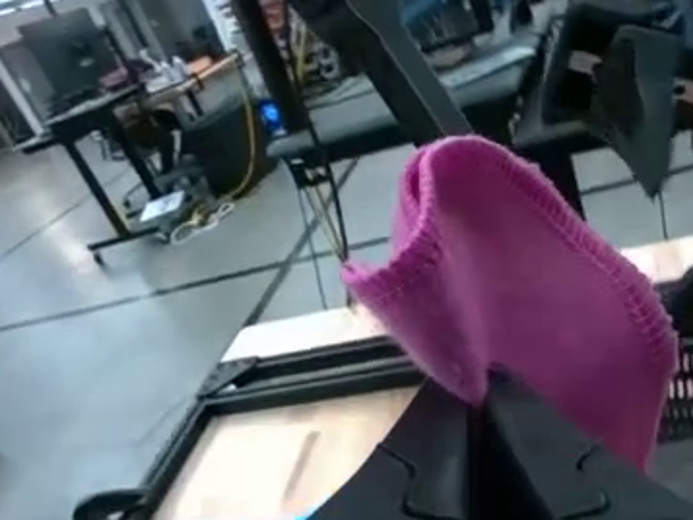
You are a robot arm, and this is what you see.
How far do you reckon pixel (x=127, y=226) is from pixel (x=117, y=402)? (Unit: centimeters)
201.5 cm

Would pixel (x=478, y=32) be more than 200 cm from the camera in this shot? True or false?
false

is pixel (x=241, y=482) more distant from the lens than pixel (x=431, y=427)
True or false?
true

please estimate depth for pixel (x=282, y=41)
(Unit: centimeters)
112.2 cm

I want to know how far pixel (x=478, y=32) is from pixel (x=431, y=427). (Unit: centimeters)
120.6 cm

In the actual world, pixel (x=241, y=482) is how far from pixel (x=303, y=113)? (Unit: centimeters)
73.6 cm

